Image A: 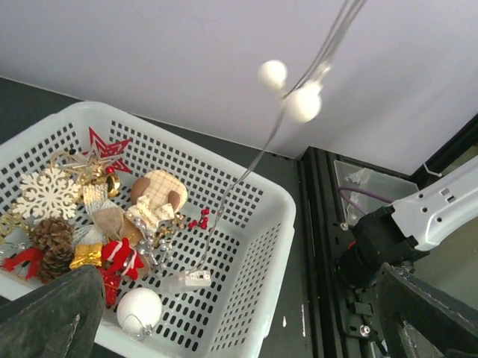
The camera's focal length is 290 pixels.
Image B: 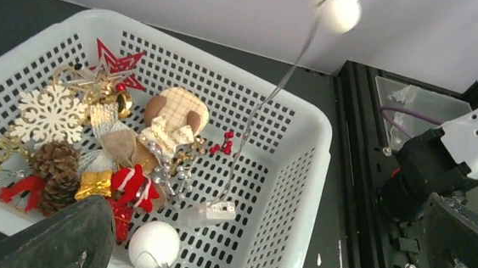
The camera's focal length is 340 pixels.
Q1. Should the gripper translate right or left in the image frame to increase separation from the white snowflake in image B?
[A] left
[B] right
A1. B

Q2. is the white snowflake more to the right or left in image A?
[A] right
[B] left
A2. B

